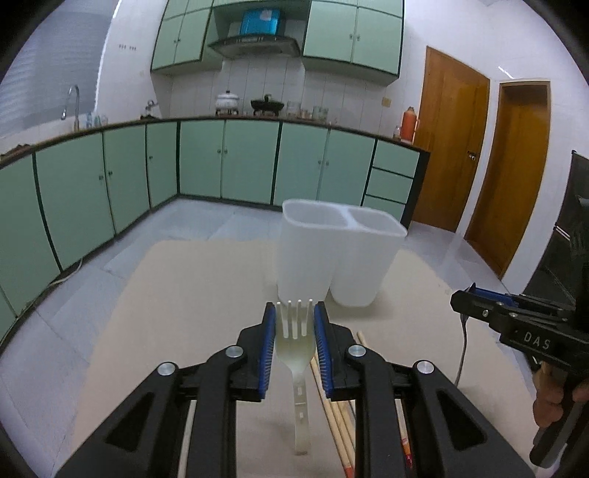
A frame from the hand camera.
From the lens, the worktop seen at [191, 294] is about 11.0 inches away.
The surface at [161, 319] is at a depth of 9.1 inches.
Measured from the camera, the surface at [285, 353] is 4.6 inches away.
From the viewpoint of this photo, the white two-compartment holder seen at [339, 257] is 10.2 inches away.
